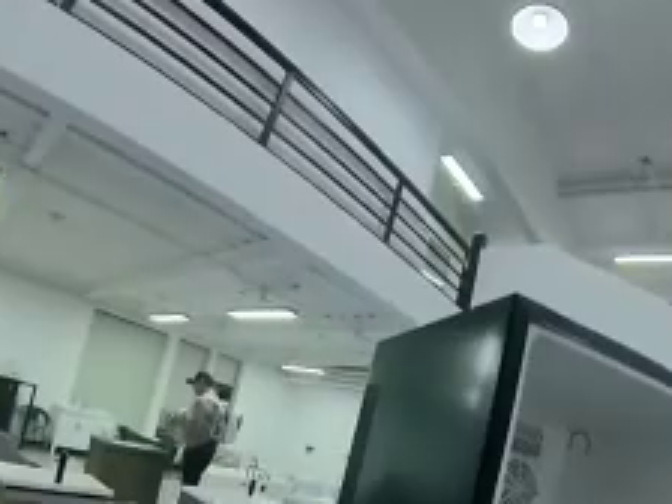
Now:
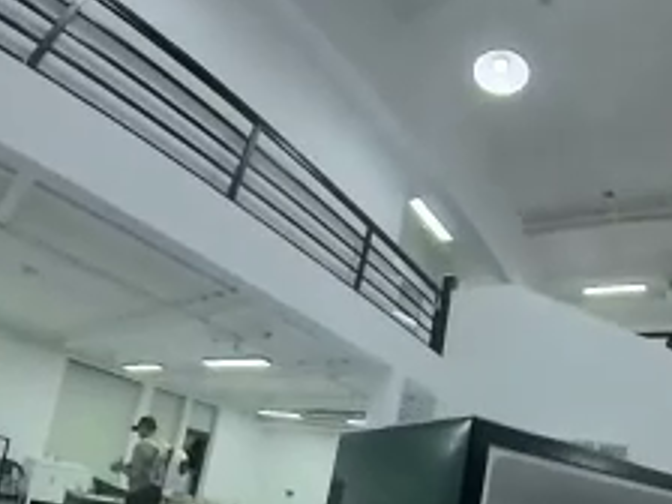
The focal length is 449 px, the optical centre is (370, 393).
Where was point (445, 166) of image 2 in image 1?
[480, 122]
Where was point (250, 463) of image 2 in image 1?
[272, 417]
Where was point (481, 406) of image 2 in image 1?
hidden
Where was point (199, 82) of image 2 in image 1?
[232, 29]
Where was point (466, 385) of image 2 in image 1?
hidden
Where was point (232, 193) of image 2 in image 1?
[264, 139]
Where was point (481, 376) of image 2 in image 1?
hidden
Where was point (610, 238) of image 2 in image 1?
[645, 205]
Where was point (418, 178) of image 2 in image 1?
[451, 134]
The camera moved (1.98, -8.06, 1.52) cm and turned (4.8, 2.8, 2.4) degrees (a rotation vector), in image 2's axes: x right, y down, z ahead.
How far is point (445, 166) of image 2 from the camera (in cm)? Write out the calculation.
Match in image 1: (480, 122)
Lens distortion: too large to triangulate
Depth by eye ≈ 491.5 cm
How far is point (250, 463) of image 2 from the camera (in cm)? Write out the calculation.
Match in image 1: (272, 417)
Lens distortion: small
Without the rotation = (272, 417) rotated by (-4.8, -2.8, -2.4) degrees = (250, 460)
Shift in y = 460 - 463 = -3 px, too small to triangulate
Depth by eye ≈ 540.5 cm
